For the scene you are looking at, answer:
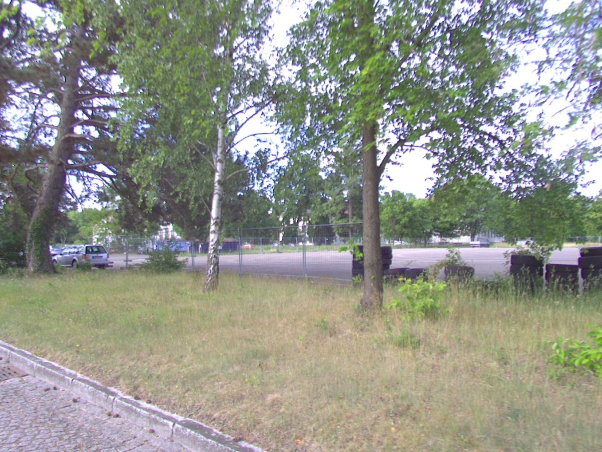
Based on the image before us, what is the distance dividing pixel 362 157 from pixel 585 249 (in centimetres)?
437

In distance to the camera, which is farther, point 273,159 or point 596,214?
point 273,159

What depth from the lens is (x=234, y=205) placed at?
14.6m

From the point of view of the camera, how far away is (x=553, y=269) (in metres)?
8.78

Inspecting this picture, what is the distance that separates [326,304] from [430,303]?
258cm

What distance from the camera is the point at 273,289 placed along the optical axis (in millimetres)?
10484

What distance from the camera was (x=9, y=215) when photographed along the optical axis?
2133 centimetres

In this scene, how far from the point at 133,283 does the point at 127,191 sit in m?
10.4

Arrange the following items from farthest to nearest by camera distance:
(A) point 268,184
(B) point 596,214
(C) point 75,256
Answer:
(C) point 75,256, (A) point 268,184, (B) point 596,214

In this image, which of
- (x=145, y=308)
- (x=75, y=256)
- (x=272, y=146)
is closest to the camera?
(x=145, y=308)

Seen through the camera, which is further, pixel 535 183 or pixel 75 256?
pixel 75 256

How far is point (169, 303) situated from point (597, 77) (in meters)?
7.62

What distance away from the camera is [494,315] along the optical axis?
21.7 feet

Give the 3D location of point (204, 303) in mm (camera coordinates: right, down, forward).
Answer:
(-1855, 1458, 8408)

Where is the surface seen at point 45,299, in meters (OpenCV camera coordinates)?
(-5.54, 1.54, 9.36)

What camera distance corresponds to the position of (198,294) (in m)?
9.69

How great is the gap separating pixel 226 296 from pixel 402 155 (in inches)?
177

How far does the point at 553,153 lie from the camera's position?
804cm

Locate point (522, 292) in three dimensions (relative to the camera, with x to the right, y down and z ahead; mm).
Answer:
(4063, 1190, 8242)

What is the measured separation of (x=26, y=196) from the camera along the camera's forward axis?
2168cm

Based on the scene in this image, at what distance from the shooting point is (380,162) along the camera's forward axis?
7.13m

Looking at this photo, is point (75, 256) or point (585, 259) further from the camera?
point (75, 256)

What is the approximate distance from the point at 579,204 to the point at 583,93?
22.6 ft
